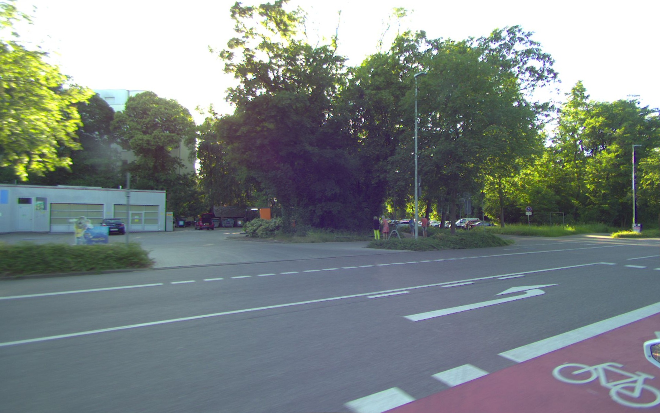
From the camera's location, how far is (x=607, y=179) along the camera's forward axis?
148 feet

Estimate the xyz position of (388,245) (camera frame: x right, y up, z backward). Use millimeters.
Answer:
(2763, -1713, -16708)

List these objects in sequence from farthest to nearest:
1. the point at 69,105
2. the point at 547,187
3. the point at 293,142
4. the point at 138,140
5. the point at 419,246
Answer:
the point at 547,187, the point at 138,140, the point at 293,142, the point at 419,246, the point at 69,105

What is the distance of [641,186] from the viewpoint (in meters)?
35.2

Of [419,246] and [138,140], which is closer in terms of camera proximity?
[419,246]

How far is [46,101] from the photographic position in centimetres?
931

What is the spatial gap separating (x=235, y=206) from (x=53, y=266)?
165 feet

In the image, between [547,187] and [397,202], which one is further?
[547,187]

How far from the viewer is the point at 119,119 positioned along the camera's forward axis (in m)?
46.4

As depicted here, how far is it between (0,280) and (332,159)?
62.8ft

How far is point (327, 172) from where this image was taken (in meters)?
24.9

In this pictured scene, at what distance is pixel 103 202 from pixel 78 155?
63.9ft

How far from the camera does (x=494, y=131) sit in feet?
51.8

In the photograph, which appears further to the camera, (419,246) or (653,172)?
(653,172)

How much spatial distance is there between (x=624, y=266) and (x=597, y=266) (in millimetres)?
763

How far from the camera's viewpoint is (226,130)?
20.6m

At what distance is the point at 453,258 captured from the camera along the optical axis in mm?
11707

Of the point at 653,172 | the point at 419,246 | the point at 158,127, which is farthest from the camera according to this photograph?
the point at 158,127

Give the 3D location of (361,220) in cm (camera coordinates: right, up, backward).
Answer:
(255, -98, -3013)

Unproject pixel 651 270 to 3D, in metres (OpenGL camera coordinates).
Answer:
(8.57, -1.59, -9.09)

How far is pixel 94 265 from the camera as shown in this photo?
32.3 ft

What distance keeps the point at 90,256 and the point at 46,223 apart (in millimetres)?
28315

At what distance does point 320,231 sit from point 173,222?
85.9 ft
